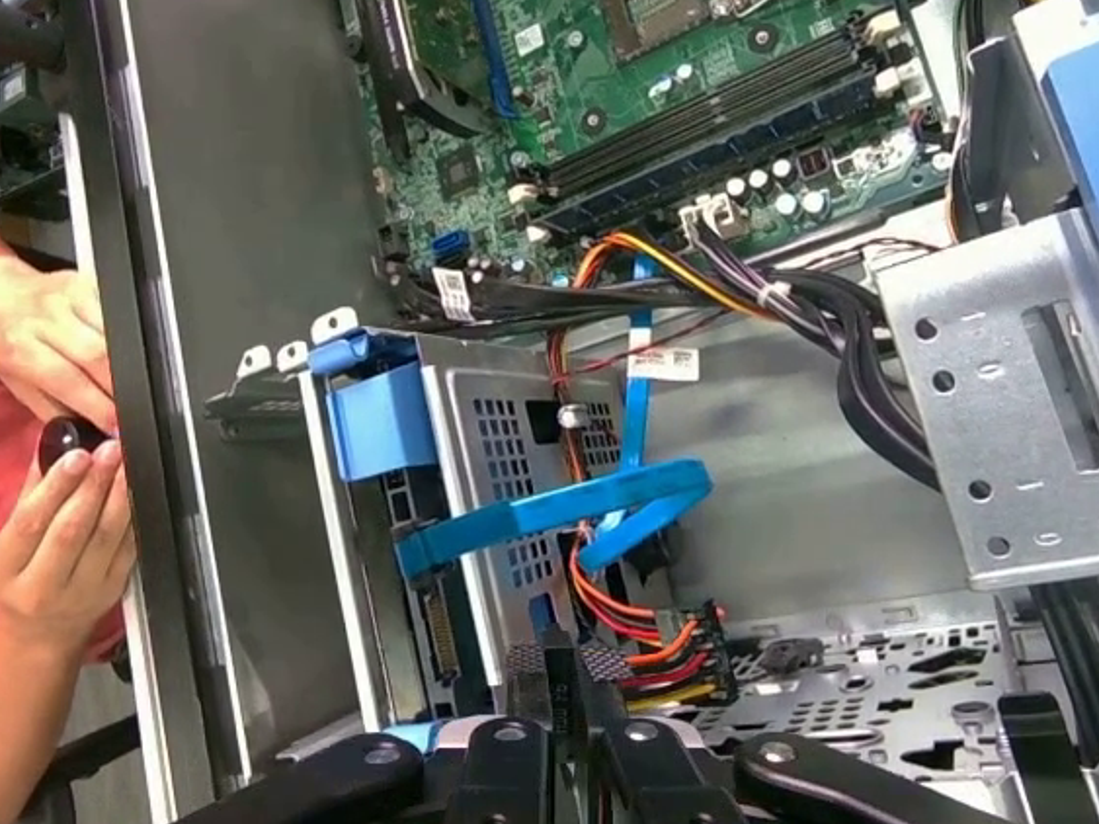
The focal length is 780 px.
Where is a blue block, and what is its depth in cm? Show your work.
Pixel: (381, 416)
Edge pixels: (333, 433), (428, 412)
Size in the image = √((428 - 333)² + (433 - 412)²) = 97 px
Actual size ≈ 2.8 cm
Depth = focal length · actual size / size in the image = 780 · 2.8 / 97 = 22.5 cm
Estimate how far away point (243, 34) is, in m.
0.337
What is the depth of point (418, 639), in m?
0.210
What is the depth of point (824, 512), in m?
0.305
